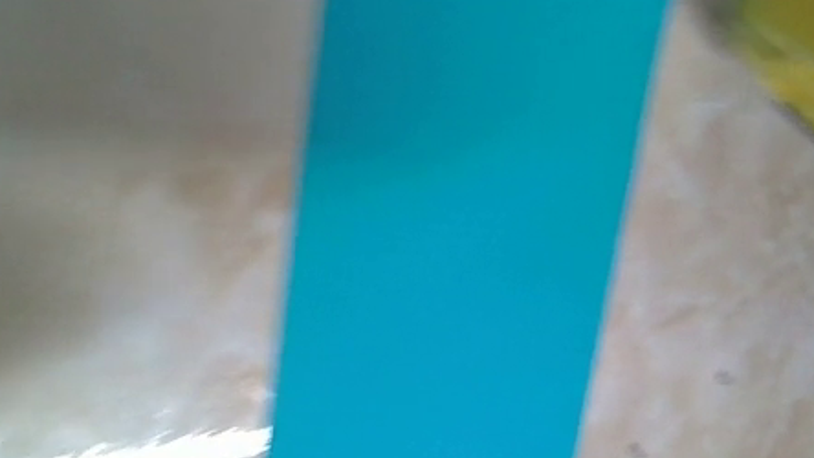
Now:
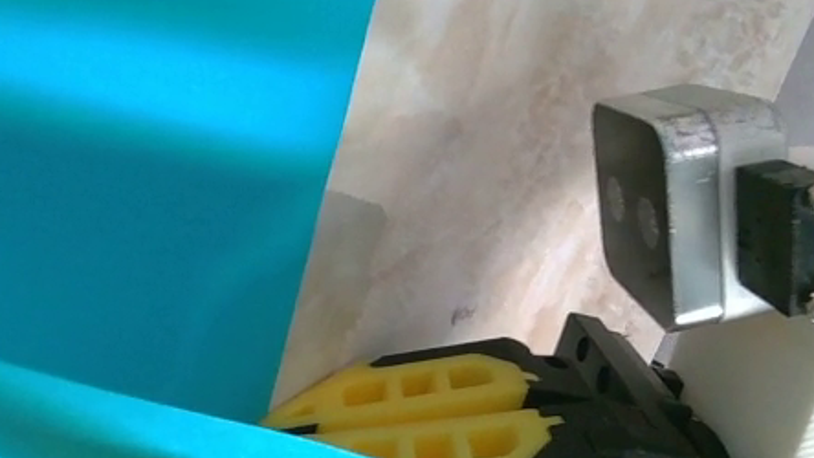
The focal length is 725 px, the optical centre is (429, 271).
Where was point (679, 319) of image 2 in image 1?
moved
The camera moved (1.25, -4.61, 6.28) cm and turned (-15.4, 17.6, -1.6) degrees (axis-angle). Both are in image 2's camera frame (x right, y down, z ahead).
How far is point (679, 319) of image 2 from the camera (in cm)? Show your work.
Same point in image 1: it moved, so can't triangulate
Depth by eye ≈ 13.5 cm
